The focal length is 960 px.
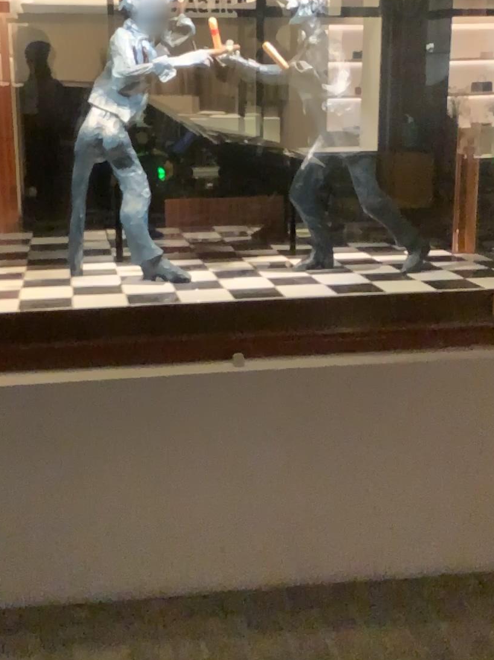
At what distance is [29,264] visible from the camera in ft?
9.93

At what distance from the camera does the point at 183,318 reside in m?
2.70

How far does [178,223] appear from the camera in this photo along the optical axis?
372 centimetres

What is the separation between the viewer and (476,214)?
15.8ft

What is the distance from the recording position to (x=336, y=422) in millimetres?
2703

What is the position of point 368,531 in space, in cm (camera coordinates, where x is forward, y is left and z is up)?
(281, -35, -58)

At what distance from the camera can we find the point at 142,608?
265 cm

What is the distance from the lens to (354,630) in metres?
2.59

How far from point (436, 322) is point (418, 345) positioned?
13 cm

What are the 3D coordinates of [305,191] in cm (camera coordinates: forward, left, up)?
(304, -18, 44)

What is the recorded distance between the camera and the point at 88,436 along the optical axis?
101 inches

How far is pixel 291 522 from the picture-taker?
276 centimetres

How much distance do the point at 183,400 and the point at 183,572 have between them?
507mm

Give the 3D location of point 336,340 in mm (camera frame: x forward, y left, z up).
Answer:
(2758, -256, -31)
